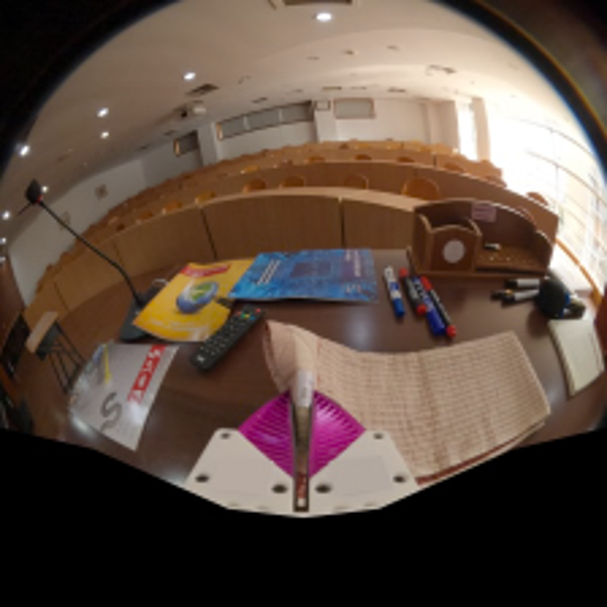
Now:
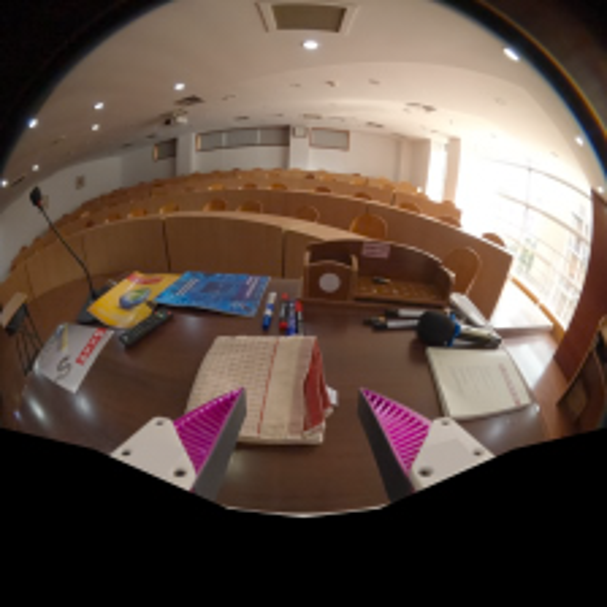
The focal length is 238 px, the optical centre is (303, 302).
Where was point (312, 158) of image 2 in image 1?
[340, 129]
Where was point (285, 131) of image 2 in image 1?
[307, 107]
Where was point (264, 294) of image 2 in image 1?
[376, 270]
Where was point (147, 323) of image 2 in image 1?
[230, 331]
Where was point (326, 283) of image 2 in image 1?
[450, 252]
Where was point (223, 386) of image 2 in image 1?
[396, 414]
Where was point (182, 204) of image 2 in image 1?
[218, 191]
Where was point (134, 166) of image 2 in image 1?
[156, 165]
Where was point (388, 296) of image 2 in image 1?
[503, 264]
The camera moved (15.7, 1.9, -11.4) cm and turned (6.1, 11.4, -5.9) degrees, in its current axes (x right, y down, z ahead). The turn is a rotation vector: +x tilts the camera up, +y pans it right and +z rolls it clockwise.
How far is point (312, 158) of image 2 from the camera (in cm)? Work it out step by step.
In image 1: (340, 129)
Lens distortion: too large to triangulate
Depth ~ 604.5 cm
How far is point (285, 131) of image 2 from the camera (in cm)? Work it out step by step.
In image 1: (307, 107)
Lens distortion: too large to triangulate
Depth ~ 566.2 cm
